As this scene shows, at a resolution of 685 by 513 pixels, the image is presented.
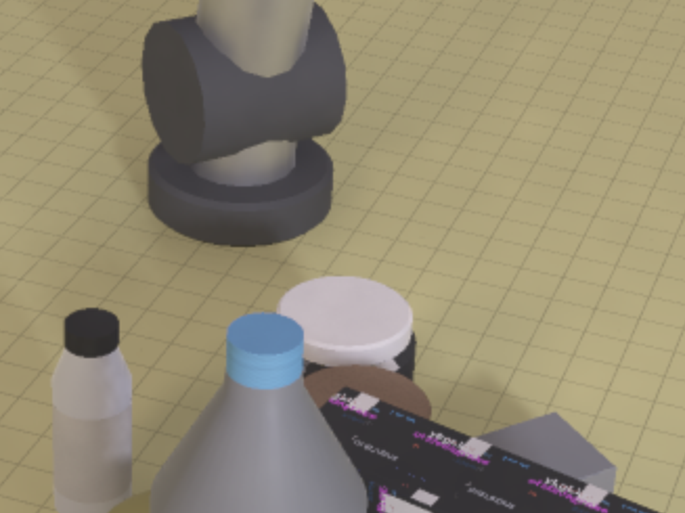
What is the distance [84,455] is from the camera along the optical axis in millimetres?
1201

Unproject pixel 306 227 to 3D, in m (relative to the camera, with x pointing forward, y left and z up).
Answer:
(1.504, 0.025, 0.021)

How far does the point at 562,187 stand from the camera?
158.8cm

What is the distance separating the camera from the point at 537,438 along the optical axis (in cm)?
123.9

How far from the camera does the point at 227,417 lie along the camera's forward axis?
84.1 cm

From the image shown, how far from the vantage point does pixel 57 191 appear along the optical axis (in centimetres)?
154.6

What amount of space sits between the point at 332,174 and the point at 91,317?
1.221 ft

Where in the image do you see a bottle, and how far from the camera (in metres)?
(91, 419), 1.188 metres

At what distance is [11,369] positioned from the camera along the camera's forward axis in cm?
135.3

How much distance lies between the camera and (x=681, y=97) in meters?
1.727

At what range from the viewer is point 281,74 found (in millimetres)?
1452

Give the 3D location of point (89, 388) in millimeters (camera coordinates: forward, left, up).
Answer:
(1181, 138, -72)

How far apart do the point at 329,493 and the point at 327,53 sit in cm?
66.0
